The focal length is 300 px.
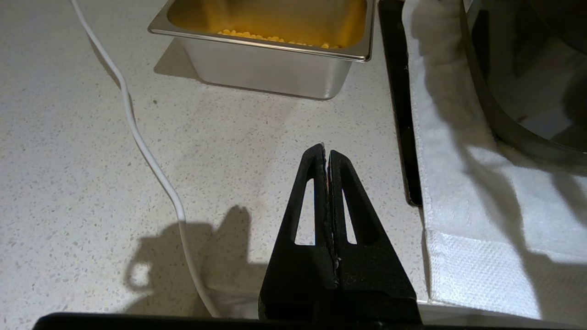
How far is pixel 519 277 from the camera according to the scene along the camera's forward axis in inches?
11.22

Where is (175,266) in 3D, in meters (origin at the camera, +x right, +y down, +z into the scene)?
(-0.113, 0.093, 0.284)

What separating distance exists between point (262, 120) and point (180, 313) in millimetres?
235

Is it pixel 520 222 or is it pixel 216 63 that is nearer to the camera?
pixel 520 222

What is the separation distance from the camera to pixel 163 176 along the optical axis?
0.335 meters

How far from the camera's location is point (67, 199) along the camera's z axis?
31.9 centimetres

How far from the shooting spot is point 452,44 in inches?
18.38

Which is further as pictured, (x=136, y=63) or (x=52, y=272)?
(x=136, y=63)

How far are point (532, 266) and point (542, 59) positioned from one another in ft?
0.657

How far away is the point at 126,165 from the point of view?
1.127 feet

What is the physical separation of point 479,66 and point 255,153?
1.008 ft

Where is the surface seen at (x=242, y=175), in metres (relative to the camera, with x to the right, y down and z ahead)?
(-0.059, 0.008, 0.340)

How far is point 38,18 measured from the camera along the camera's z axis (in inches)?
18.97

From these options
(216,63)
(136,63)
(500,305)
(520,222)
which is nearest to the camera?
(500,305)

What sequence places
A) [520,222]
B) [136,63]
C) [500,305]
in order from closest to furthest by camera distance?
[500,305]
[520,222]
[136,63]

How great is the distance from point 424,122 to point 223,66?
271 mm

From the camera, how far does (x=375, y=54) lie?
1.529 ft

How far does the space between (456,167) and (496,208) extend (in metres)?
0.060

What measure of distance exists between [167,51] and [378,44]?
13.11 inches

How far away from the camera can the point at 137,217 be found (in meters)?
0.309

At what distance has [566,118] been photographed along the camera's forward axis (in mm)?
285

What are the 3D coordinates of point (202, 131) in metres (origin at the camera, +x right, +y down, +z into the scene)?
(-0.115, -0.047, 0.373)

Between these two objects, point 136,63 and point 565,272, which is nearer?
point 565,272
